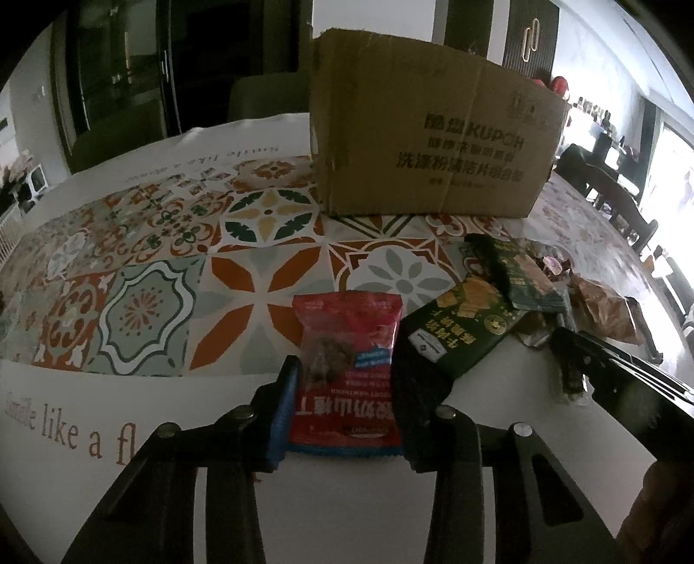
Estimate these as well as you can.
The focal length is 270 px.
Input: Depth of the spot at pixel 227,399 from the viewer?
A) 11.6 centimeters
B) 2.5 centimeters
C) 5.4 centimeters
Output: A
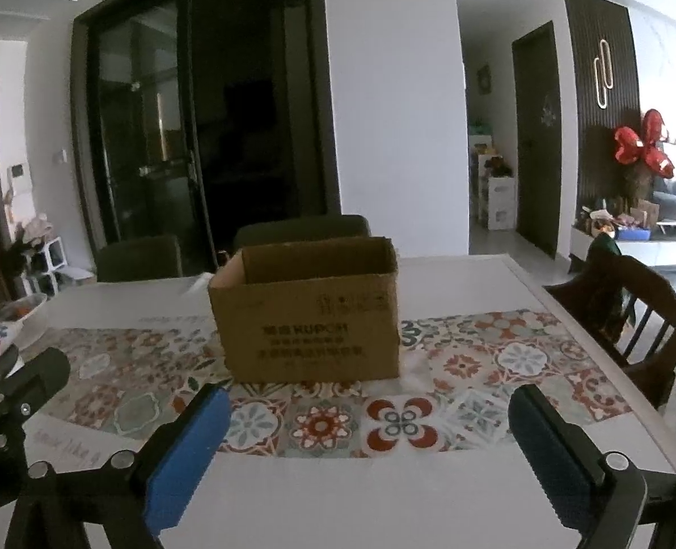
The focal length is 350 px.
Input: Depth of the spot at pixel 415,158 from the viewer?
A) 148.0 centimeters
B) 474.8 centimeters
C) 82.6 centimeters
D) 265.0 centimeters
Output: A
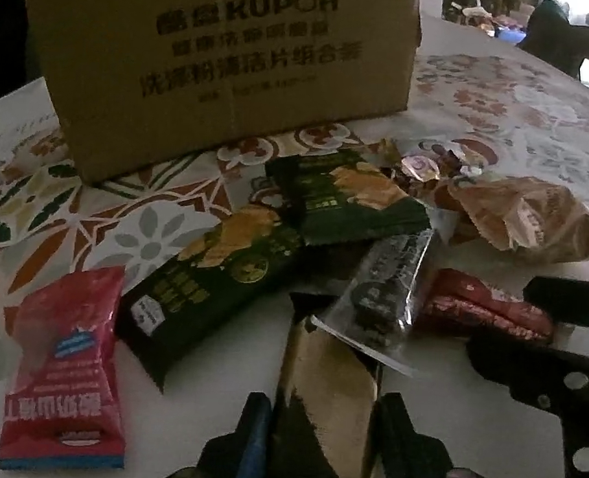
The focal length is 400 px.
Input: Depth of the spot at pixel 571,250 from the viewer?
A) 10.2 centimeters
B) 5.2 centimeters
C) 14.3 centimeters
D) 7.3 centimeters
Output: C
